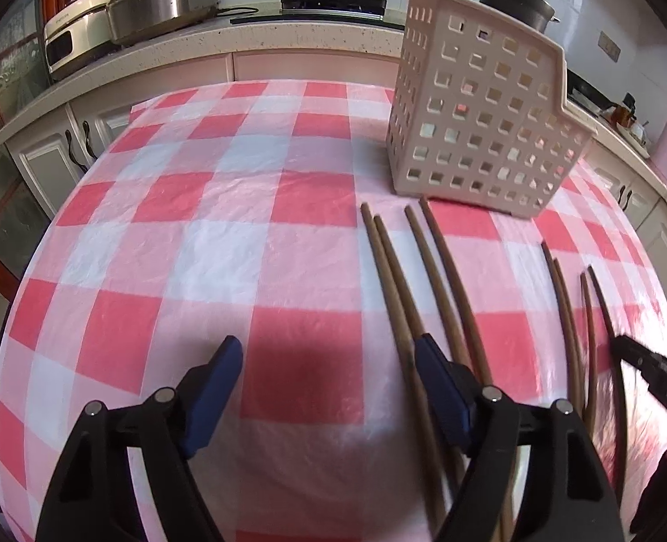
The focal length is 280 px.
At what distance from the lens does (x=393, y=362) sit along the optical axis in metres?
0.128

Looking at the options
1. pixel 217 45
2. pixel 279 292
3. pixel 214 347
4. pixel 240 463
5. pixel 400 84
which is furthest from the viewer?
pixel 217 45

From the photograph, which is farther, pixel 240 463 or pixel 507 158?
pixel 507 158

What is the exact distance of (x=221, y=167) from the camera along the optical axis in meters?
0.203

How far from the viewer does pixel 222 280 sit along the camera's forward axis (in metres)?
0.146

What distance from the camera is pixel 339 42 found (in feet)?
0.904

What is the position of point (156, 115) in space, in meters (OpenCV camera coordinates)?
(-0.239, -0.210, 0.272)

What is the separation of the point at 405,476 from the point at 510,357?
90 mm

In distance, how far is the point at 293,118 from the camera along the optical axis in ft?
0.844

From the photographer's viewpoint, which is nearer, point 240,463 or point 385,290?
point 240,463

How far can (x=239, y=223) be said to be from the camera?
0.556 feet

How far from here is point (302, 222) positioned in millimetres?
174

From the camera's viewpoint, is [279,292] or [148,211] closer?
[279,292]

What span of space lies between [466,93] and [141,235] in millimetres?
227

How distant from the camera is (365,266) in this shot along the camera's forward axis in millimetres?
158

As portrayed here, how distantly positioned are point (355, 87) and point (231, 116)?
18.6 centimetres

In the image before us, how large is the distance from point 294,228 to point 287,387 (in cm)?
9.5

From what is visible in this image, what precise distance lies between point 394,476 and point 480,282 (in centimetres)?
12.4

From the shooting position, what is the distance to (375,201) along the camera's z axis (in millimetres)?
191

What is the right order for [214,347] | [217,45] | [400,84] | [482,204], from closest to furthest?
[214,347]
[400,84]
[482,204]
[217,45]

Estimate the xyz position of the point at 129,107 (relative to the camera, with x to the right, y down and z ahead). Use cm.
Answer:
(-36.8, -29.5, 33.0)

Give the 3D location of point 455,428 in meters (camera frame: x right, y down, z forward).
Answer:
(0.038, 0.048, 0.069)

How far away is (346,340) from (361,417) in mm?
39
